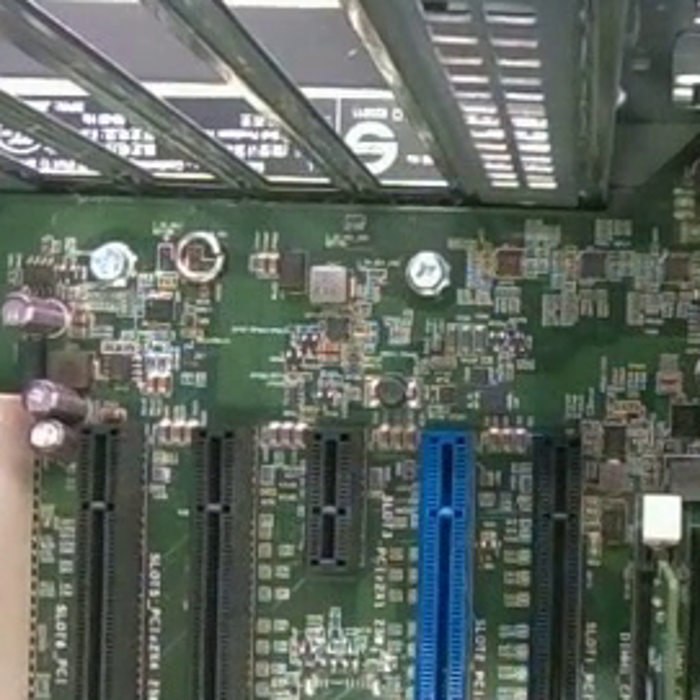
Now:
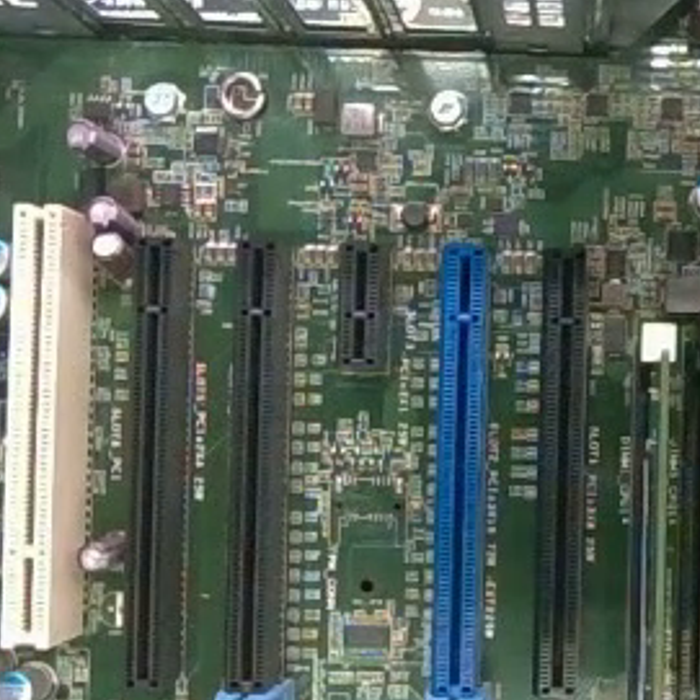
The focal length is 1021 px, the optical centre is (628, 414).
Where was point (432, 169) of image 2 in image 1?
[411, 336]
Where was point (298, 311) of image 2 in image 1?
[262, 496]
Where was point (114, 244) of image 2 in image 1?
[55, 433]
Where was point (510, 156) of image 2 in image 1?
[497, 322]
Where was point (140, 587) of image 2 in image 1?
out of view
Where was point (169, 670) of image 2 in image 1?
out of view
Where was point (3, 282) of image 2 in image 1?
out of view
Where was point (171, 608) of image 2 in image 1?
out of view
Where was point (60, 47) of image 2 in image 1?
out of view
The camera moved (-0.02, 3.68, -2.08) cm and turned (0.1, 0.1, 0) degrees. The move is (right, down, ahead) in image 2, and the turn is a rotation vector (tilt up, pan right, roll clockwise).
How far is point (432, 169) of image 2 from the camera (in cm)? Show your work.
In image 1: (411, 336)
Lens distortion: small
With the camera's turn undone = (411, 336) rotated by (-0.1, -0.1, 0) degrees = (409, 338)
Shift in y = 338 − 169 = 169 px
Pixels from centre = 338 − 414 = -76 px
Depth = (focal length × move down − pixels from centre × move ahead) / shift = (1021 × 3.68 − (-76) × (-2.08)) / 169 = (3757.28 − 158.08) / 169 = 3599.2 / 169 = 21.3 cm
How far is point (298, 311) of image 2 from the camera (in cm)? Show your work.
In image 1: (262, 496)
Lens distortion: small
With the camera's turn undone = (262, 496) rotated by (-0.1, -0.1, 0) degrees = (260, 498)
Shift in y = 498 − 311 = 187 px
Pixels from centre = 498 − 414 = 84 px
Depth = (focal length × move down − pixels from centre × move ahead) / shift = (1021 × 3.68 − 84 × (-2.08)) / 187 = (3757.28 − (-174.72)) / 187 = 3932 / 187 = 21.0 cm
